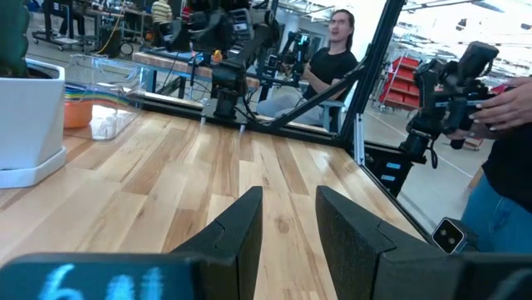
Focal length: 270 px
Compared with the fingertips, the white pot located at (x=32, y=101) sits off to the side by 28.4 cm to the left.
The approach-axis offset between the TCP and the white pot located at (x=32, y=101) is 21.2 cm.
